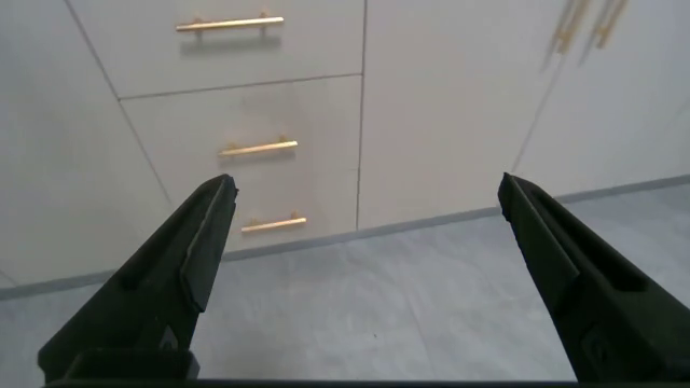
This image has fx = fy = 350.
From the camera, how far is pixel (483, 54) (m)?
0.669 metres.
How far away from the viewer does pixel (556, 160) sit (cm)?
95.7 centimetres.
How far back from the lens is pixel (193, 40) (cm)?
54.9 centimetres.
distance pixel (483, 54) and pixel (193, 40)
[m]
0.516 metres.
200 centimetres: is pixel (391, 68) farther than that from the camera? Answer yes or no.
No.
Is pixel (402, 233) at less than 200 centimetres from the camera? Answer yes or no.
Yes.
